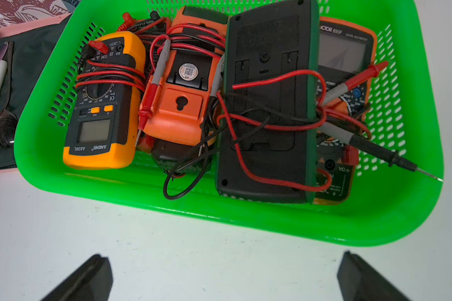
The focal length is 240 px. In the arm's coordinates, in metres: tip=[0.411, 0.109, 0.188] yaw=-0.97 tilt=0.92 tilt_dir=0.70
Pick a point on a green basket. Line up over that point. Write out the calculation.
Green basket: pixel (248, 221)
Going straight down, the gripper lands at: (246, 259)
Gap right in the picture ≈ 0.008 m
Gap up in the picture ≈ 0.025 m
Picture right, in the arm's axes = (cos(yaw), sin(yaw)) = (cos(-0.97), sin(-0.97)) = (0.565, -0.825)
Picture up, in the arm's axes = (-sin(yaw), cos(yaw)) = (0.825, 0.565)
Move = gap right * picture right + gap up * picture up = 0.008 * (0.565, -0.825) + 0.025 * (0.825, 0.565) = (0.025, 0.008) m
Goal = tip + move = (0.411, 0.109) + (0.025, 0.008) = (0.436, 0.117) m
Length of the move = sqrt(0.025^2 + 0.008^2) = 0.026 m
Lined up already (within 0.02 m)? 0.026 >= 0.02, so no
